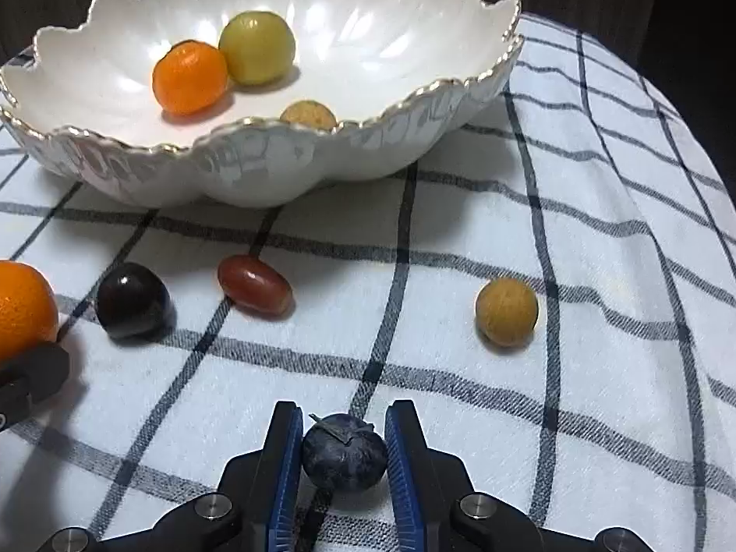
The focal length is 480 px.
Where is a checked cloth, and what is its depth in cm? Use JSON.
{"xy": [671, 404], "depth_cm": 13.1}
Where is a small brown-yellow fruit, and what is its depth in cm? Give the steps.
Pixel: (507, 309)
Edges: (507, 277), (507, 346)
Span in pixels = 346 - 277 = 69 px
True span: about 2.3 cm
Depth = focal length * true span / span in pixels = 480 * 2.3 / 69 = 16.0 cm
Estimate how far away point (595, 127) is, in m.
0.246
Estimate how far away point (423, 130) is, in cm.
16.0
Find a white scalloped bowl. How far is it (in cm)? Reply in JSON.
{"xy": [403, 52], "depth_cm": 27.7}
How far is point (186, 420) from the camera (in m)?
0.144
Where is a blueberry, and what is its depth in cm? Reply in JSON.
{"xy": [342, 450], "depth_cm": 10.9}
